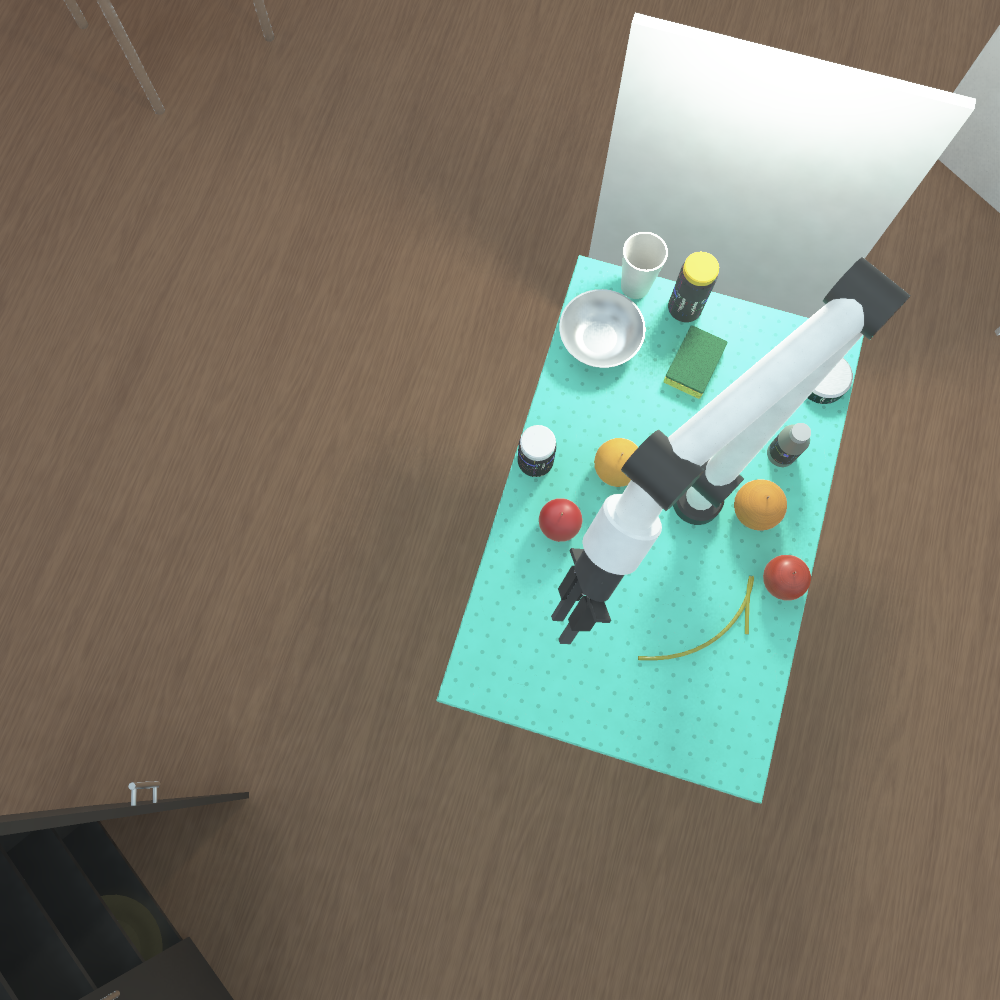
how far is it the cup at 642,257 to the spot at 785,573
0.59 m

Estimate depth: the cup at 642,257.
1.57 m

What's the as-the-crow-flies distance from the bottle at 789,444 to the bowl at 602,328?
0.38 m

